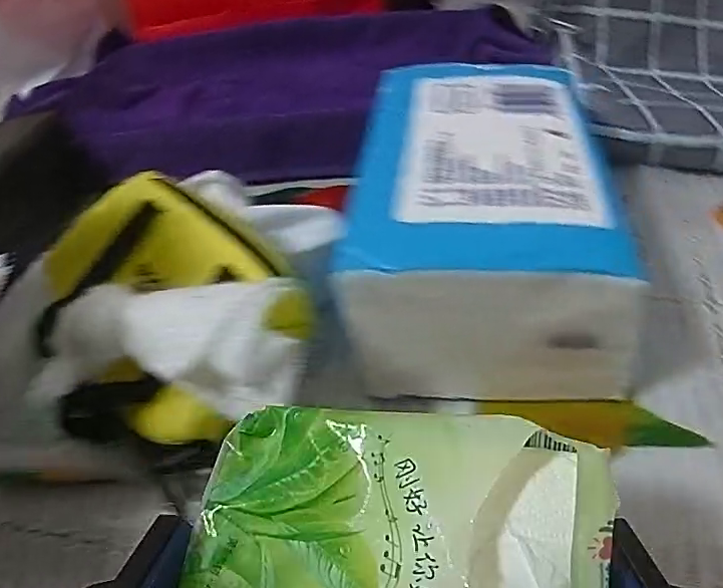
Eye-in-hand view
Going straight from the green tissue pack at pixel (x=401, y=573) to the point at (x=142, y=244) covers 16 cm.
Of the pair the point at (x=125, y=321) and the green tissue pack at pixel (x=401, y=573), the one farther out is the point at (x=125, y=321).
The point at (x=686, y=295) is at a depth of 23 cm.
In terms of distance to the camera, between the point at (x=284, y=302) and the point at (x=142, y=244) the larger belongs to the point at (x=142, y=244).
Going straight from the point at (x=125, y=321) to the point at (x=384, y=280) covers 8 cm.
